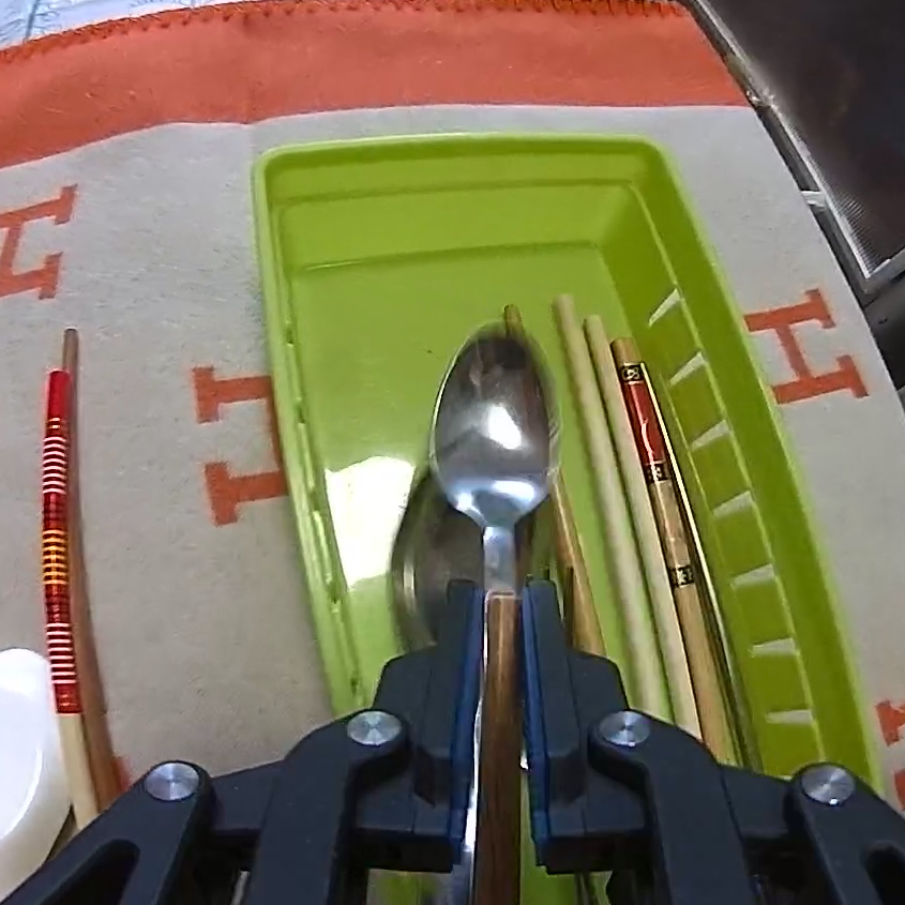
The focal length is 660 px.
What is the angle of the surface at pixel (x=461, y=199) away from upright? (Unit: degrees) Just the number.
12

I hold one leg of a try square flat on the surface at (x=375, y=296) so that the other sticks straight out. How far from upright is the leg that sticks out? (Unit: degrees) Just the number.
2

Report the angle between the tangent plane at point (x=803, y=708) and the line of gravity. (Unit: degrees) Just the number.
8

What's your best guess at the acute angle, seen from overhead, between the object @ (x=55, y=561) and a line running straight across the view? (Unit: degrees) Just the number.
83

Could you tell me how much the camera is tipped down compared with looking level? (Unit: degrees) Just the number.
70

